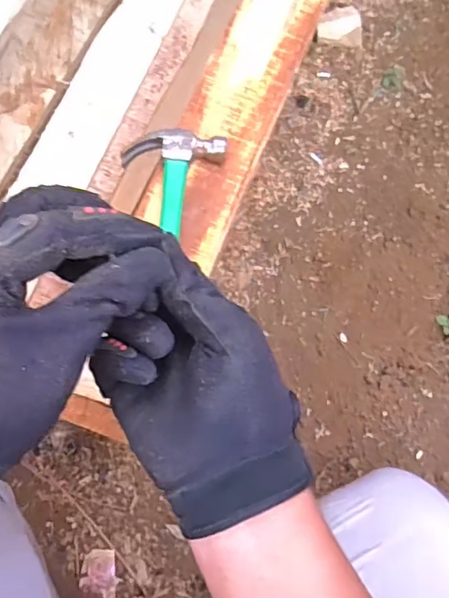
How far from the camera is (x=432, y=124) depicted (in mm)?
914

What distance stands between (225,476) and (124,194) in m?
0.462

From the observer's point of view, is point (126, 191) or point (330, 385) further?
point (330, 385)

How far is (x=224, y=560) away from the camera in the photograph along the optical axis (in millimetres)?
274

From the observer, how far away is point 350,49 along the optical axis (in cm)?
102.6

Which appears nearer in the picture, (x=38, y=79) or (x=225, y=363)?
(x=225, y=363)

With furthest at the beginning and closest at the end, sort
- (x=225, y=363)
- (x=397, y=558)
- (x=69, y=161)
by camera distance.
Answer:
(x=397, y=558) > (x=69, y=161) > (x=225, y=363)

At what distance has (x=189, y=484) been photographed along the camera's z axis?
268 mm

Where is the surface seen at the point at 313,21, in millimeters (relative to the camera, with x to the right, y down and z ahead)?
(99, -310, 581)

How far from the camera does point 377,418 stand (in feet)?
2.494

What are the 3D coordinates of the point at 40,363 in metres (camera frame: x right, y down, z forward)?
(-0.082, 0.029, 0.235)

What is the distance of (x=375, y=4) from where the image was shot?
1063 mm

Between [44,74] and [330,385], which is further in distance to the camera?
[330,385]

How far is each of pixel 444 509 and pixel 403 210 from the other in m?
0.457

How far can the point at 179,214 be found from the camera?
47.4cm

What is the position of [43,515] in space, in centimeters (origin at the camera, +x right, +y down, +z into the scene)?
(-25.1, 30.0, 73.9)

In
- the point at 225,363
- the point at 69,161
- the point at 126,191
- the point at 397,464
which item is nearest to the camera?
the point at 225,363

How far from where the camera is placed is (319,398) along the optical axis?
79.2 cm

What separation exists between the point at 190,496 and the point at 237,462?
0.031 m

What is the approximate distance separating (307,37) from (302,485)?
0.488 meters

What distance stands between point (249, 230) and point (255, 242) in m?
0.026

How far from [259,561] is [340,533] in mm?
339

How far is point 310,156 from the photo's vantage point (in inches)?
37.16
